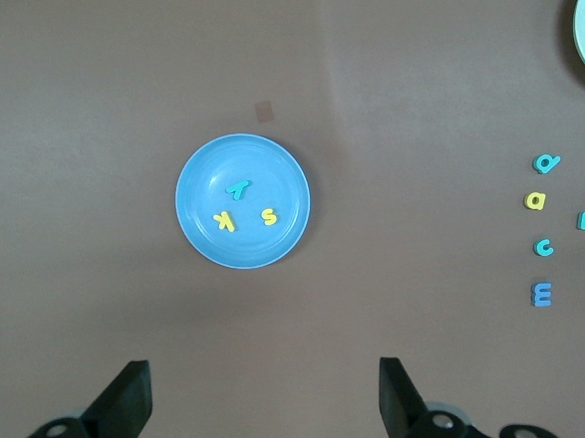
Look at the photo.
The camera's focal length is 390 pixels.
Need depth of the blue plate at (201, 237) from the camera. Give it in inches. Roughly is fine. Format: JSON
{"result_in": 23}

How far does the camera sit from the surface at (385, 250), in inches? Roughly is fine. Format: JSON
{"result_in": 23}

Depth to the surface at (153, 308), please. Give it in inches. Roughly is fine. Format: JSON
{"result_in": 24}

What's the depth to the surface at (496, 428), in inches? Roughly is fine. Format: JSON
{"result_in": 24}

Give me the depth of the surface at (331, 282). Give it in inches. Roughly is fine. Format: JSON
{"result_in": 24}

